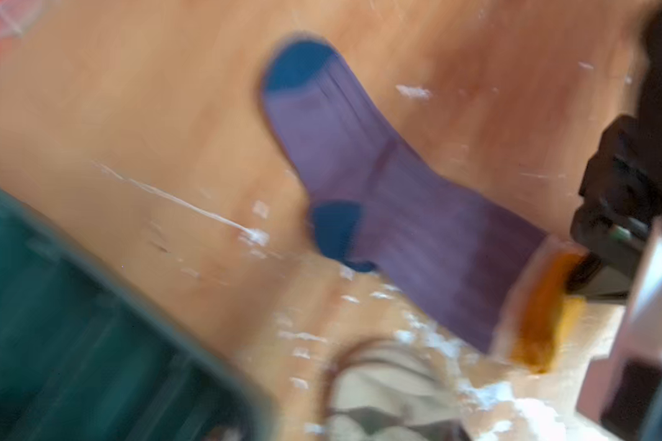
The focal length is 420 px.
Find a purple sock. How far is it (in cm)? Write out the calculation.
Position in the image: (396, 218)
Edge pixels: (262, 93), (502, 303)
Span in pixels = √((502 − 262)² + (303 − 93)²) = 319 px
Real span ≈ 25.0 cm
Distance from the camera = focal length × real span / span in pixels = 420 × 25.0 / 319 = 32.9 cm
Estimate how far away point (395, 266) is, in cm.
30.7
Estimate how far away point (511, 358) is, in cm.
27.6
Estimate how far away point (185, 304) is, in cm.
31.9
